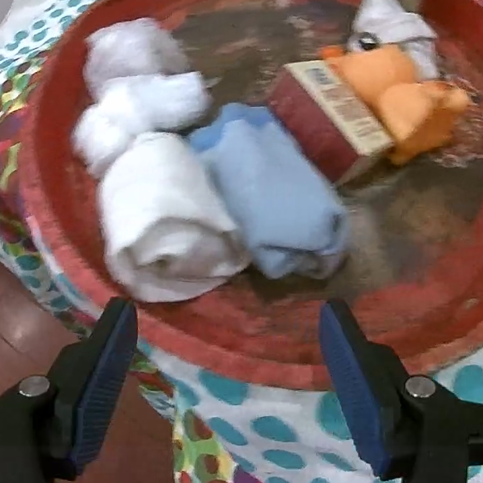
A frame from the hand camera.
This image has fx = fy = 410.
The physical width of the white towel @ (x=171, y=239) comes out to 4.9 cm.
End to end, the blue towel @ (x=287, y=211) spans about 9.7 cm.
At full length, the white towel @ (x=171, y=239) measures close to 7.0 cm.
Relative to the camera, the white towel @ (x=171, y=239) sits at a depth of 15.2 cm.
